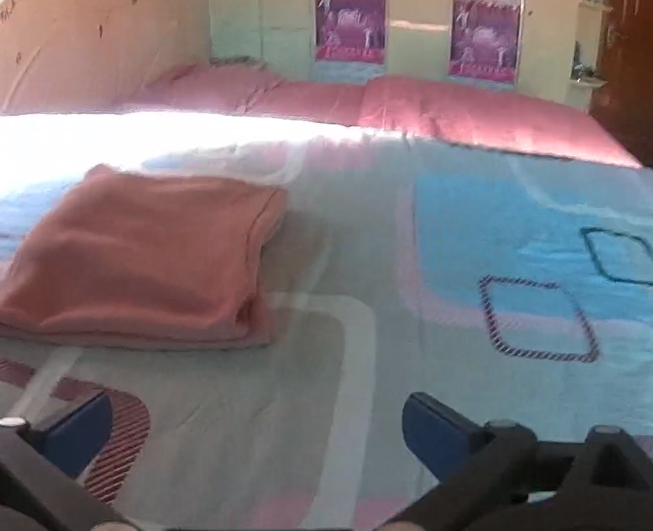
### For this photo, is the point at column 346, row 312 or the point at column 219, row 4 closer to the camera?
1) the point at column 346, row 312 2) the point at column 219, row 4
1)

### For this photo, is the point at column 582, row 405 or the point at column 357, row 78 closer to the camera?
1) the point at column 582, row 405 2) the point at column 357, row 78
1)

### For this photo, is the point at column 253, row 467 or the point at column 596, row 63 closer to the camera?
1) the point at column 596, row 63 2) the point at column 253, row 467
2)

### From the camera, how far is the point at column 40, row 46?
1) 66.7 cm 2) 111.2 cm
2)

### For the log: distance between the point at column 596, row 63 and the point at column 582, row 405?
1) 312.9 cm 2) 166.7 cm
1)

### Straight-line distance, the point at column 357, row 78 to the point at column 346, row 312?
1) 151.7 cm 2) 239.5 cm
2)

